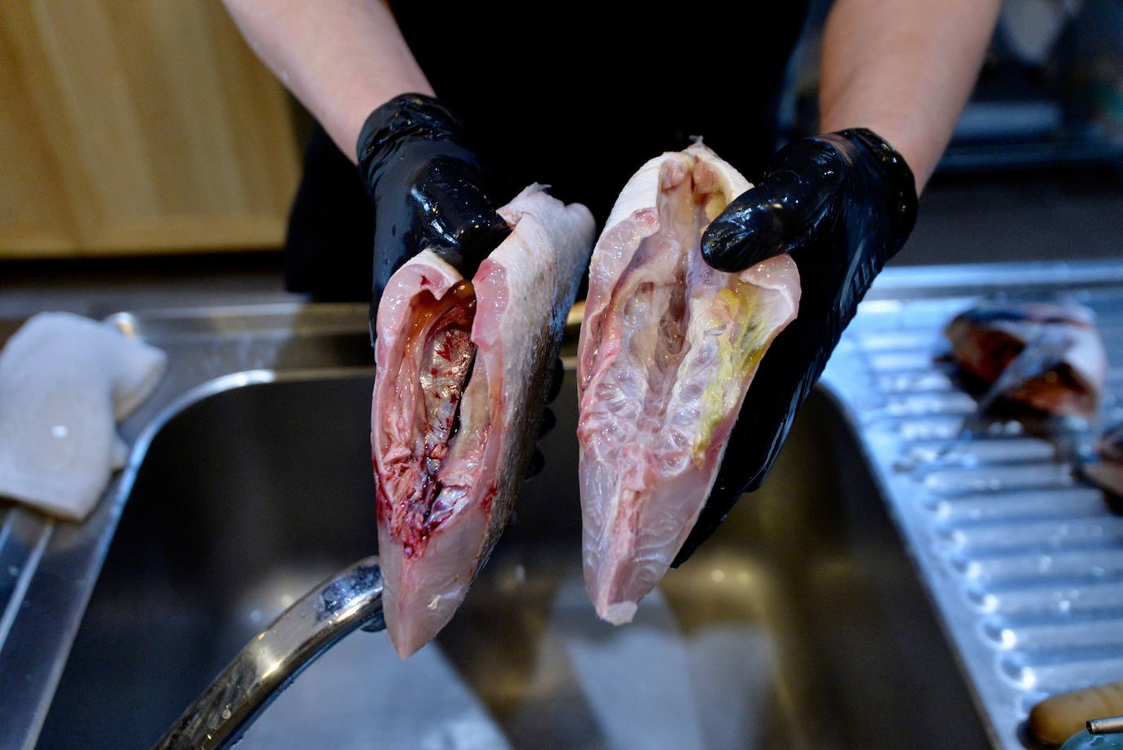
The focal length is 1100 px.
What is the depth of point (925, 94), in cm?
57.5
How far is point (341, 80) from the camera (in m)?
0.584
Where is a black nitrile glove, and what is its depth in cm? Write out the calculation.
Position in the image: (834, 263)
Opposite edges: (675, 563), (857, 128)
Size in pixels = sqrt((857 - 675)^2 + (563 - 128)^2) = 472 px
Physical size: about 19.5 cm
Distance = focal length * physical size / size in pixels = 1100 * 19.5 / 472 = 45.4 cm
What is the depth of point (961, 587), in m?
0.527
